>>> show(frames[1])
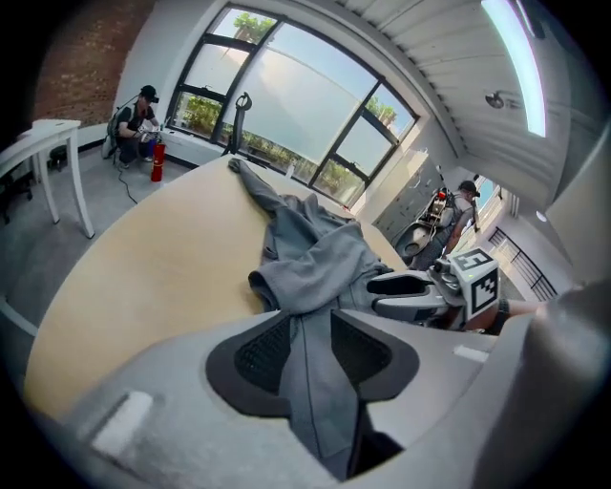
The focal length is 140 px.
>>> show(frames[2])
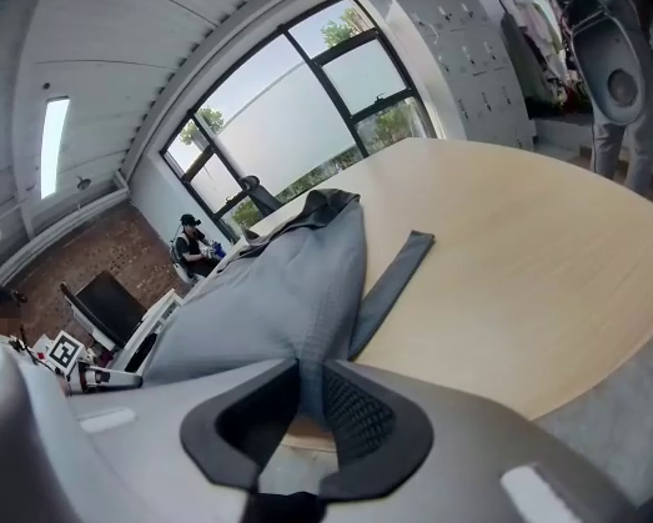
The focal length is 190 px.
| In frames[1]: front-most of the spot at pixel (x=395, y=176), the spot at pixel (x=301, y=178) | spot at pixel (x=395, y=176) |
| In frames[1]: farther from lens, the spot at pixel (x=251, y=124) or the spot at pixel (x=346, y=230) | spot at pixel (x=251, y=124) |
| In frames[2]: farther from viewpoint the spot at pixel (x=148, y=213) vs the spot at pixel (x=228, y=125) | spot at pixel (x=148, y=213) |
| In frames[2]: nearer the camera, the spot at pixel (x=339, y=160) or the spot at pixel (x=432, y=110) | spot at pixel (x=432, y=110) |
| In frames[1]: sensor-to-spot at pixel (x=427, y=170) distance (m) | 1.53 |
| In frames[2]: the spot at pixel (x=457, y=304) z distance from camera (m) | 0.11 |
